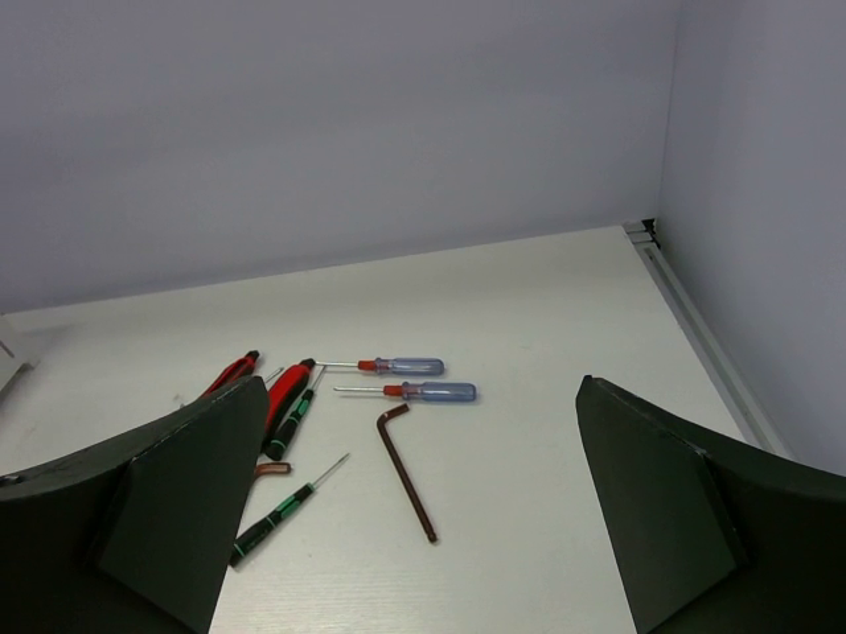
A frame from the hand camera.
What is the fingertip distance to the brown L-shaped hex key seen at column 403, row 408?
The brown L-shaped hex key seen at column 403, row 408 is 42.2 cm away.
